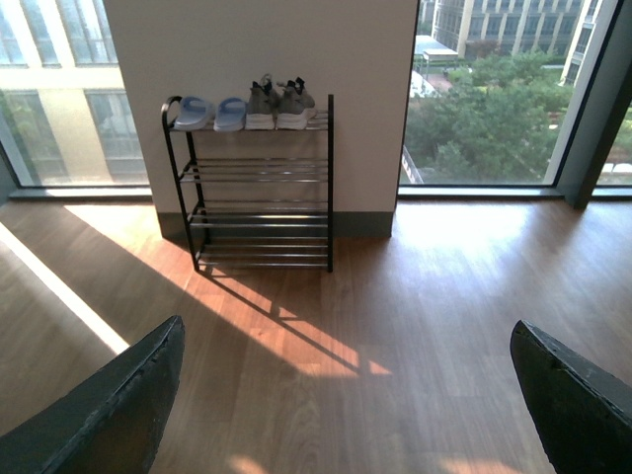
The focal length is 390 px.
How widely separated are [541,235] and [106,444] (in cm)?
172.3

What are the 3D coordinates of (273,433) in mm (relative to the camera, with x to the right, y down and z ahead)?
(-94, 420, 858)

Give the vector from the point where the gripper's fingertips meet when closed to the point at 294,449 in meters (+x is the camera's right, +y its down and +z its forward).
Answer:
(-0.053, 0.419, 0.729)

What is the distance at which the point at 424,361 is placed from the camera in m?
1.022

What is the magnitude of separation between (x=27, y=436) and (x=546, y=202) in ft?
6.615

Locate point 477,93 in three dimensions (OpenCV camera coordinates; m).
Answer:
(0.659, -0.606, 1.595)

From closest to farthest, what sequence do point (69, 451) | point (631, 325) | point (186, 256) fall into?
point (69, 451), point (631, 325), point (186, 256)

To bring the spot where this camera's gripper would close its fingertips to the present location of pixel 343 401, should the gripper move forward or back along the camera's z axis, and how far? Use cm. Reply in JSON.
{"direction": "forward", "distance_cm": 82.4}

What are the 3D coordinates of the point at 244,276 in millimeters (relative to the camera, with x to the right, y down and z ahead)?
(-237, 114, 1305)

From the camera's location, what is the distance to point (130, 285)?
1.263 meters

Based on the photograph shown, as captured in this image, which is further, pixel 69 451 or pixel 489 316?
pixel 489 316

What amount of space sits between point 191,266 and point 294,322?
453mm

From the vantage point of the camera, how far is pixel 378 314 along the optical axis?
3.814 ft

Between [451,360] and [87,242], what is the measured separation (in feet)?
4.372

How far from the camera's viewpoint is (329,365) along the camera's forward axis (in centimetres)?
100.3

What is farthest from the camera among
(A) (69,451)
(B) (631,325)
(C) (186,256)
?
(C) (186,256)

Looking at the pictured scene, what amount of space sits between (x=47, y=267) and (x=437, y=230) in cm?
142.8

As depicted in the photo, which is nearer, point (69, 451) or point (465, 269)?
point (69, 451)

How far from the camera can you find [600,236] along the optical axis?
1517mm

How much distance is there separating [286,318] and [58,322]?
0.661 m

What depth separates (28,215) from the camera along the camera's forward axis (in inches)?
64.70

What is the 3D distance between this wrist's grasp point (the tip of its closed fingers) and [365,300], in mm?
1132

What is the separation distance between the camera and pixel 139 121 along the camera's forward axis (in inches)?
49.80

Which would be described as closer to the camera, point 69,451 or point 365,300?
point 69,451

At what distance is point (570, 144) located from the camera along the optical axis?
5.501ft

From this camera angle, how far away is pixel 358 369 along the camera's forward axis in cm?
99.7

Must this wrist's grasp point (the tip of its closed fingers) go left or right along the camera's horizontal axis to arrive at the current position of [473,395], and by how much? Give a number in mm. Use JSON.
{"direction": "right", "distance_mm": 372}
